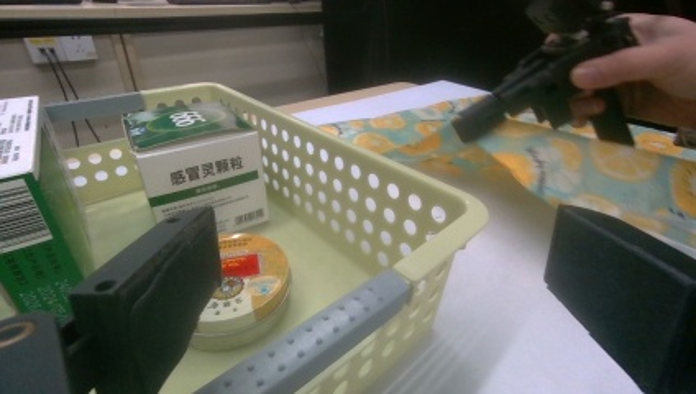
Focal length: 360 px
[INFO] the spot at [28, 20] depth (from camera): 90.0 cm
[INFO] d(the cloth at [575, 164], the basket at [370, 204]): 16.6 cm
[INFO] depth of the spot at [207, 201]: 24.0 cm
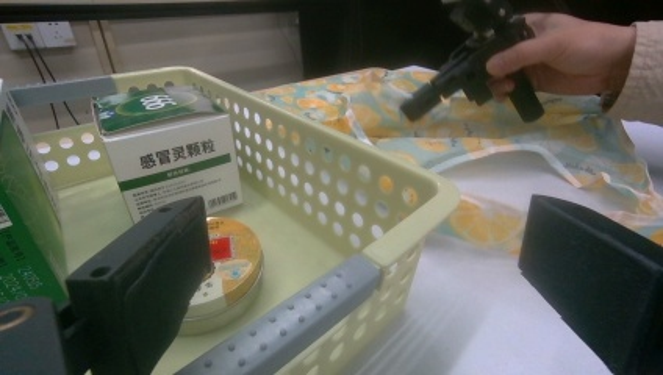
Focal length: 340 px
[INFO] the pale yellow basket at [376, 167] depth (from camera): 17.7 cm
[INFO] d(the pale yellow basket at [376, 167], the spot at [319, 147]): 4.4 cm
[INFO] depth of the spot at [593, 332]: 7.1 cm
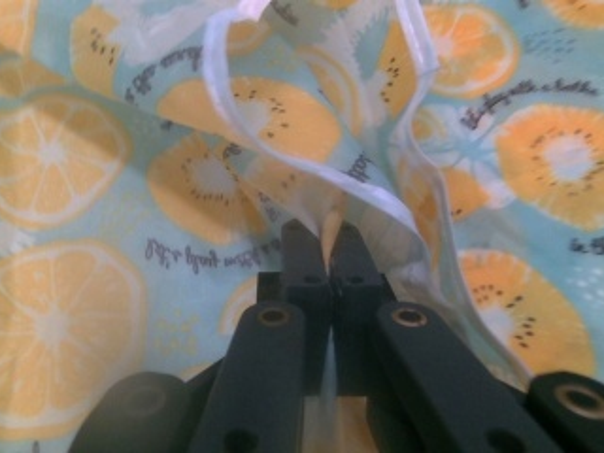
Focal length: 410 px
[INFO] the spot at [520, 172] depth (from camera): 14.0 cm
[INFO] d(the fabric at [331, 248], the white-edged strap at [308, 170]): 2.0 cm
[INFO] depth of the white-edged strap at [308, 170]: 10.1 cm
